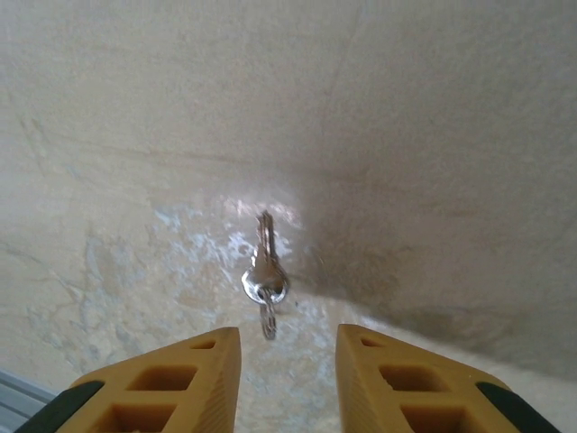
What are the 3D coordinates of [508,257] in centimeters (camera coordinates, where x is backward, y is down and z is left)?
(-7.9, 1.0, -5.0)

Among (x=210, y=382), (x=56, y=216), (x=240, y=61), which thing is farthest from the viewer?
(x=56, y=216)

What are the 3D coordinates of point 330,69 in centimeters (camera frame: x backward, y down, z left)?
(-7.8, -3.3, -0.9)

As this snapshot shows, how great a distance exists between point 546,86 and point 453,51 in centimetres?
1.8

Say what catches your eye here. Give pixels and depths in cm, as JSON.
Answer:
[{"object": "key", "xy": [264, 271], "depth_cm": 10.9}]

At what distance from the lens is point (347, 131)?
3.24 inches

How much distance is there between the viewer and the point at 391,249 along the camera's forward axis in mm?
90

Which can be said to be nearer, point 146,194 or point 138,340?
point 146,194

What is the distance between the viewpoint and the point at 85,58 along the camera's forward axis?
0.338ft

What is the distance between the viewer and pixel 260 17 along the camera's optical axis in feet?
0.261

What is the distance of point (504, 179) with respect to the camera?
0.241 feet

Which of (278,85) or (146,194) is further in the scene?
(146,194)

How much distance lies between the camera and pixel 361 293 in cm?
9.9

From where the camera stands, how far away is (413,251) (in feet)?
0.288

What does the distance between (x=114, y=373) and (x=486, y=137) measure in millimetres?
88

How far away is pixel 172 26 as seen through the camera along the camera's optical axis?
8.9 cm

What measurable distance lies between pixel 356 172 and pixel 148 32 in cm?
6.6
